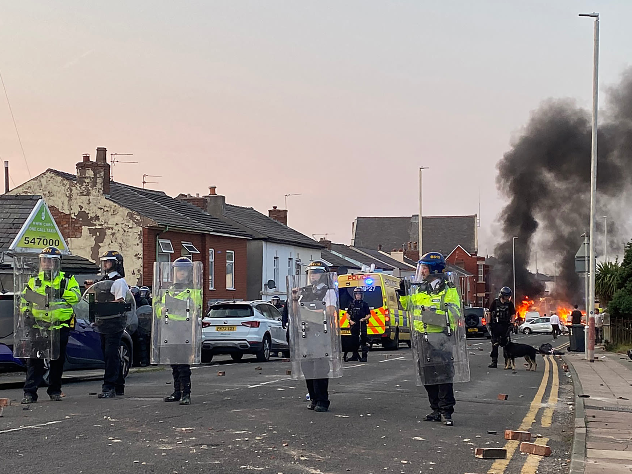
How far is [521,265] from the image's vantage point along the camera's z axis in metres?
56.7

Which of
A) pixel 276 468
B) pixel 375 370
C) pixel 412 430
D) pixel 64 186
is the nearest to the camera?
pixel 276 468

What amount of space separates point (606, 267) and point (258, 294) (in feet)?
56.7

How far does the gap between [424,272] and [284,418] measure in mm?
2360

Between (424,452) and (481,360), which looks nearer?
(424,452)

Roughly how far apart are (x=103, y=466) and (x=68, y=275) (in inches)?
222

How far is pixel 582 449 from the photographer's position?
7.92 meters

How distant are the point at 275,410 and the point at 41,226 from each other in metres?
14.2

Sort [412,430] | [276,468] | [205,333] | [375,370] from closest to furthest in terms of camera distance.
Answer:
[276,468], [412,430], [375,370], [205,333]

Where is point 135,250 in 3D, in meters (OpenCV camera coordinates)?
(-7.16, 0.55, 32.32)

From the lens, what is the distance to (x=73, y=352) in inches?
552

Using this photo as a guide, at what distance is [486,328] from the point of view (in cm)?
4471

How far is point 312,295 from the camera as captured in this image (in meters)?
10.3

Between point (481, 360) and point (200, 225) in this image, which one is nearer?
point (481, 360)

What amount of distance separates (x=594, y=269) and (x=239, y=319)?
400 inches

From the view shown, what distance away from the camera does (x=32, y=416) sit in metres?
9.48

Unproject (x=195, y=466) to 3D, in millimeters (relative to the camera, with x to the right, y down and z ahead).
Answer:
(-992, 1885, 6675)

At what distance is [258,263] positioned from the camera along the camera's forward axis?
42.5m

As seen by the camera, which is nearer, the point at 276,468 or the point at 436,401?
the point at 276,468

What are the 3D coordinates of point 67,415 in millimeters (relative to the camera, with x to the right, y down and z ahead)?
(-2919, 2091, 9541)

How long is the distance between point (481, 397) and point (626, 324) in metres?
19.7

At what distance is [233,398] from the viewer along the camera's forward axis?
11343 millimetres

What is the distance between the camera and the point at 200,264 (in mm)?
11227
